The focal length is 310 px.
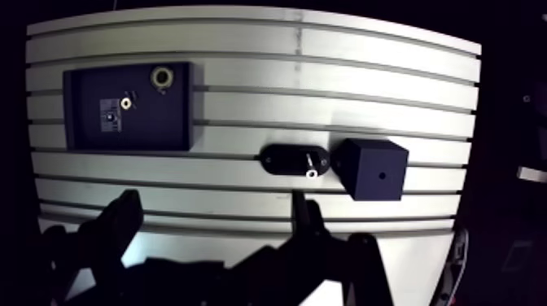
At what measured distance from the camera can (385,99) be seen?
1.514 feet

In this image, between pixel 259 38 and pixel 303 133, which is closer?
pixel 259 38

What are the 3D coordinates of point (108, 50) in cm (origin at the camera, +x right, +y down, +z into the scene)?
(-24.8, -17.1, 41.0)

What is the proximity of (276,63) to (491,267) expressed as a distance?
2.247m

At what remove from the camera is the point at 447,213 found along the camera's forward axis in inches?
20.19

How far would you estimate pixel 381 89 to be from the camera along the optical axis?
448 mm

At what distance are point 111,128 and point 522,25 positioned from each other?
1.939 metres

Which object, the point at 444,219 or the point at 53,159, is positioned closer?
the point at 53,159

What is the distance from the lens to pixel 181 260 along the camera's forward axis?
494mm

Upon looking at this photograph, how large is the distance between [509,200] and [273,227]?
6.390ft

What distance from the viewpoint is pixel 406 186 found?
1.619 feet

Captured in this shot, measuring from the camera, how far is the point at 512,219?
5.443ft

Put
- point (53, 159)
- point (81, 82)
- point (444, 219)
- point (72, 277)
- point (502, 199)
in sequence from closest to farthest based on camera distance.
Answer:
point (72, 277) < point (81, 82) < point (53, 159) < point (444, 219) < point (502, 199)

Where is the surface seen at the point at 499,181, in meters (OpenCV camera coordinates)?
(1.427, 0.127, 1.557)

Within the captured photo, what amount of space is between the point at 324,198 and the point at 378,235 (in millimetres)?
125

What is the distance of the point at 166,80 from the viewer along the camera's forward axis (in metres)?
0.422

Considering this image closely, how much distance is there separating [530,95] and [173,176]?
1879mm

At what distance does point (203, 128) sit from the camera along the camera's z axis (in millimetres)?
451

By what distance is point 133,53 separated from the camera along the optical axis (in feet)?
1.373

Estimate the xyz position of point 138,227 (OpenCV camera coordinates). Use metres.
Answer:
(-0.074, 0.037, 0.163)

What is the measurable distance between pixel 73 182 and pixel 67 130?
0.104 m

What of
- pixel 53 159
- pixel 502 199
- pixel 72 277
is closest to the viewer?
pixel 72 277
